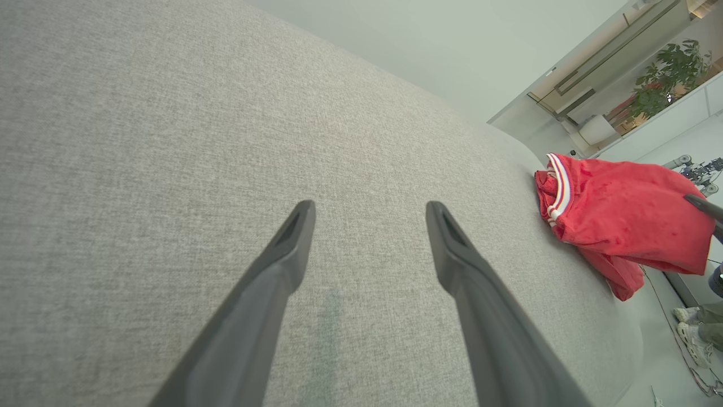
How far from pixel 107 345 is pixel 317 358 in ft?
0.273

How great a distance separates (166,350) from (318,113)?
17.7 cm

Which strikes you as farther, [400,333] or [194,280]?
[400,333]

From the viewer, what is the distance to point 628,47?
9.355ft

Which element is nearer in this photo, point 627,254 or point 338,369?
point 338,369

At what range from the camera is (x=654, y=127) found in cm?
246.2

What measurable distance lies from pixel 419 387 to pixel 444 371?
2.3 cm

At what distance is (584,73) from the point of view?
3088 mm

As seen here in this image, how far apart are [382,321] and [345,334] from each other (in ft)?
0.084

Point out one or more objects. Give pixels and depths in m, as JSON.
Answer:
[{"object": "garment", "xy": [627, 215], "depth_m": 0.357}]

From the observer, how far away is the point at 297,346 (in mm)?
129

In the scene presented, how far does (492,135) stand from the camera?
0.484 metres

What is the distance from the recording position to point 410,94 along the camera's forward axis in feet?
1.214

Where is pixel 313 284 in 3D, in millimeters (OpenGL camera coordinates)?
(-26, -47, -146)

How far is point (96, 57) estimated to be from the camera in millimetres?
142

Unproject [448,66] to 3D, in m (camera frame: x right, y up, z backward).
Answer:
(0.226, 0.341, -0.721)

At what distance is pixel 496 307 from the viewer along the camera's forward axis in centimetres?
6.5
